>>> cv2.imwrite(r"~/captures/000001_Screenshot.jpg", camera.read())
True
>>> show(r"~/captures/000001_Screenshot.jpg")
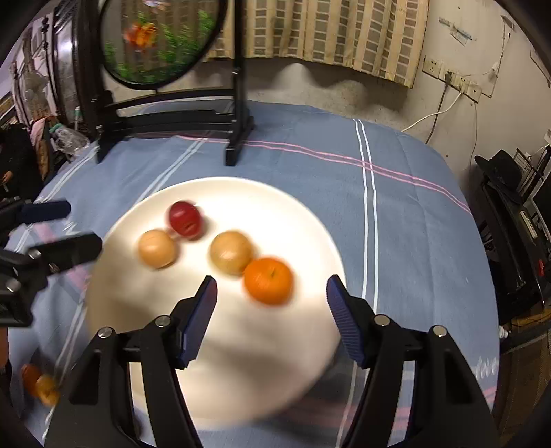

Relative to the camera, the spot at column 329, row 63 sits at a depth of 612 millimeters.
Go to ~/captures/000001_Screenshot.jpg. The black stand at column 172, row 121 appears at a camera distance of 347 millimeters.
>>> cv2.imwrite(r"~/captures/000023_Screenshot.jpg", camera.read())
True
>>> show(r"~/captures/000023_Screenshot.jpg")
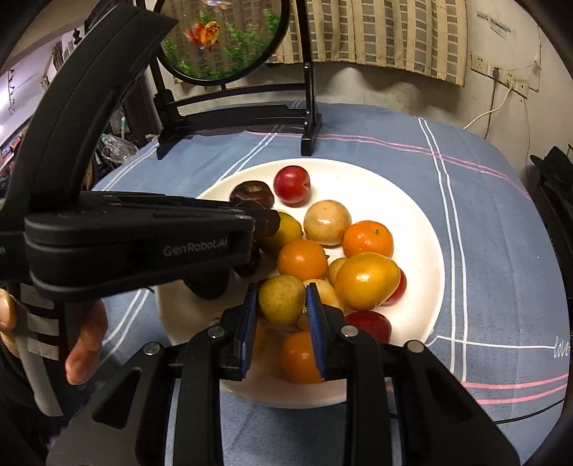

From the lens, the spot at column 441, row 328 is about 135 millimeters away.
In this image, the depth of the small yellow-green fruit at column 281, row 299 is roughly 111 millimeters.
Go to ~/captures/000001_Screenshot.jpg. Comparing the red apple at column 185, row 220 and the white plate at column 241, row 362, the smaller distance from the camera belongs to the white plate.
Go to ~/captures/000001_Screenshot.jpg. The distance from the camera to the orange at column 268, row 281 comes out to 163 millimeters.
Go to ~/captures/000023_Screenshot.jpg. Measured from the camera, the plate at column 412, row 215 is 186 millimeters away.
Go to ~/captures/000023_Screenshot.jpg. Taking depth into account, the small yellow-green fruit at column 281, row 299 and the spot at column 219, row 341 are 46 millimeters apart.
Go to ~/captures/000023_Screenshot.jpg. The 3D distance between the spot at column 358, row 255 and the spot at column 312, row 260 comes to 38 millimeters.
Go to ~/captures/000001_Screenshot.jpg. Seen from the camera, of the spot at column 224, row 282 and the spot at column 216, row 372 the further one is the spot at column 224, row 282.
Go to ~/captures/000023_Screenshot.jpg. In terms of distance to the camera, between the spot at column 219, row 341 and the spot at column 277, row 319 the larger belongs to the spot at column 277, row 319.
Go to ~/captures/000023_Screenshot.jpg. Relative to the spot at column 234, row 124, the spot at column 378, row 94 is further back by 350 millimeters.
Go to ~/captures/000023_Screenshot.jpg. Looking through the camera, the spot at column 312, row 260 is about 160 millimeters away.
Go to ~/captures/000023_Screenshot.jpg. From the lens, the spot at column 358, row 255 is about 133 millimeters away.
